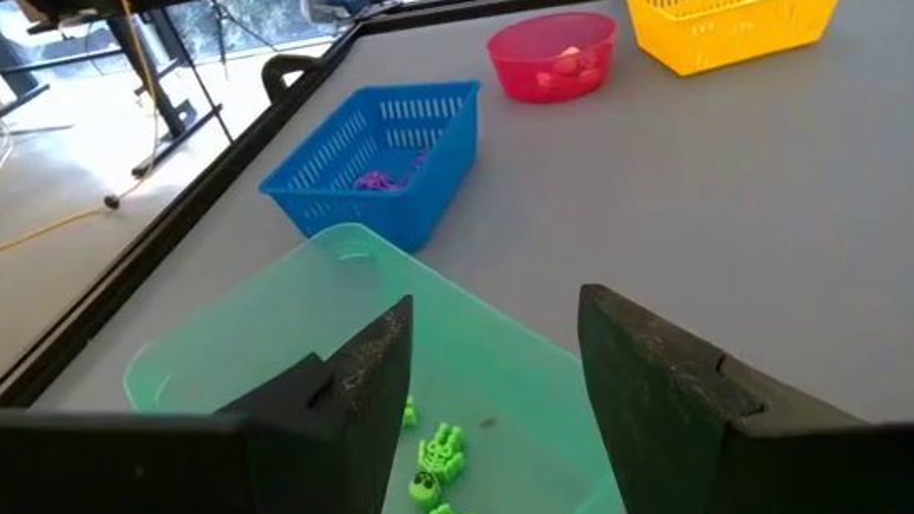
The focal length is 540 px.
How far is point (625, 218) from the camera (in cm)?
33.6
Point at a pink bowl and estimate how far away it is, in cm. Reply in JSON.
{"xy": [564, 37], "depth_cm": 53.8}
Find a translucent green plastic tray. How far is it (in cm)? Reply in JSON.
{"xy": [498, 385], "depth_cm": 24.4}
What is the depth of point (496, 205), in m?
0.376
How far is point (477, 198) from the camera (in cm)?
38.9
